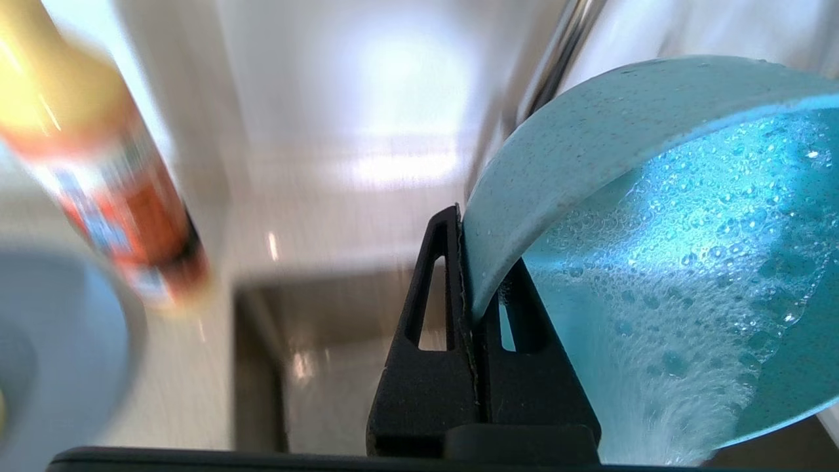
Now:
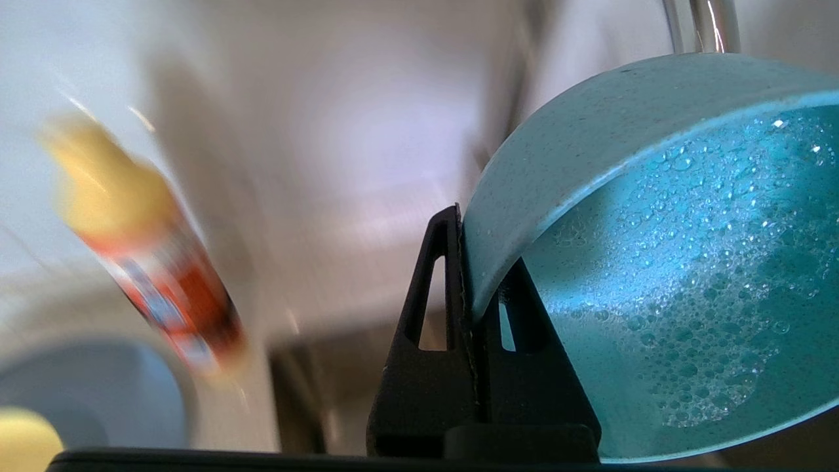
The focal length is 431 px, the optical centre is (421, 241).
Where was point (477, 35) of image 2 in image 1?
out of view
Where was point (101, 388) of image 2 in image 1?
[35, 305]
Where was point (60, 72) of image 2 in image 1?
out of view
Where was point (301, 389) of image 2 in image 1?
[267, 334]
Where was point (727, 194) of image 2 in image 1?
moved
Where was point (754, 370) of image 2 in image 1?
moved
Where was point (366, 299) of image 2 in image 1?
[351, 244]
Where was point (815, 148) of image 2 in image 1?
moved
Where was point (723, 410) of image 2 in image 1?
moved
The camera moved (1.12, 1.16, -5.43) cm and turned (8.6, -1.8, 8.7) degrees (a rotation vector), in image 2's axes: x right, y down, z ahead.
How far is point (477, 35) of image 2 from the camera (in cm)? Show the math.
Match in image 1: out of view, so can't triangulate
Estimated depth ≈ 37.1 cm
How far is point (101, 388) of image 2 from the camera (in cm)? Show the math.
Match in image 1: (35, 305)
Lens distortion: small
With the camera's turn undone = (35, 305) rotated by (-8.6, 1.8, -8.7) degrees = (62, 429)
Parallax in y = 429 - 388 = 41 px
Pixels from centre = 429 - 241 = 188 px
Depth = (focal length × move down - pixels from centre × move ahead) / parallax = (431 × 1.16 - 188 × (-5.43)) / 41 = (499.96 - (-1020.84)) / 41 = 1520.8 / 41 = 37.1 cm
